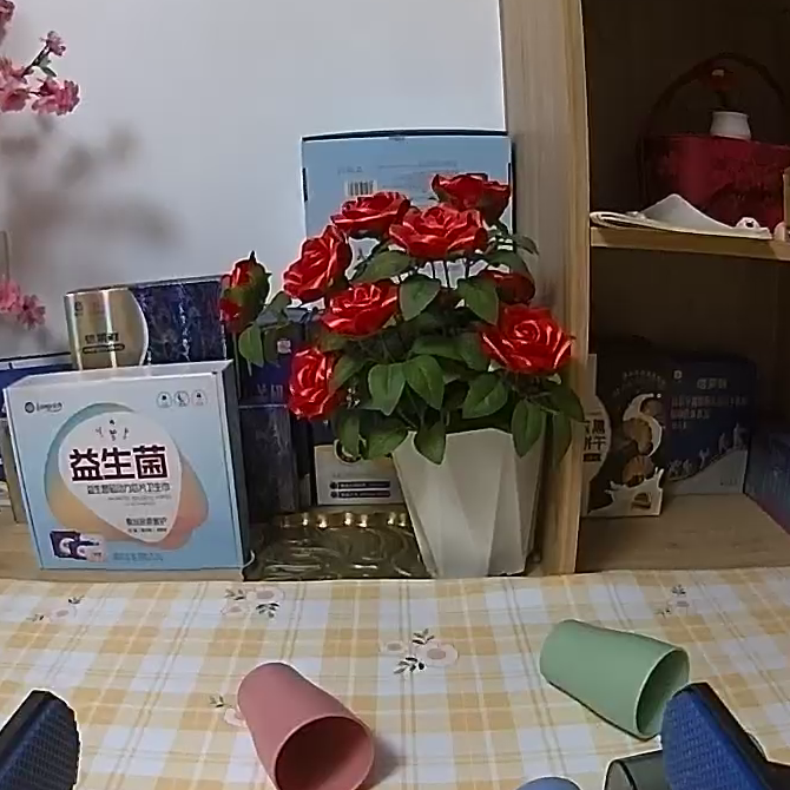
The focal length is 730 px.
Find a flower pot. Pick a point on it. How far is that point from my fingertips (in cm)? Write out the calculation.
Where the fingertips would meet: pixel (364, 673), depth: about 13.1 cm
Flower pot: pixel (472, 506), depth: about 72.9 cm
Ahead = object depth - fingertip depth = 72.9 - 13.1 = 59.8 cm
Right of the fingertips: about 10.7 cm
Down from the fingertips: about -1.2 cm
Distance = sqrt(ahead^2 + right^2 + down^2) = sqrt(59.8^2 + 10.7^2 + (-1.2)^2) = 60.8 cm
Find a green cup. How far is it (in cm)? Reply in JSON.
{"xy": [621, 677], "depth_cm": 48.4}
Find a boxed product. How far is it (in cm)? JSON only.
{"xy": [131, 474], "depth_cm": 80.6}
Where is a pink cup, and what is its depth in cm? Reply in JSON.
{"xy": [341, 757], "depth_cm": 47.4}
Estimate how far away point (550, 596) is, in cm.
70.2
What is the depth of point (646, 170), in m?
0.83
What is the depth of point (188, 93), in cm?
91.6
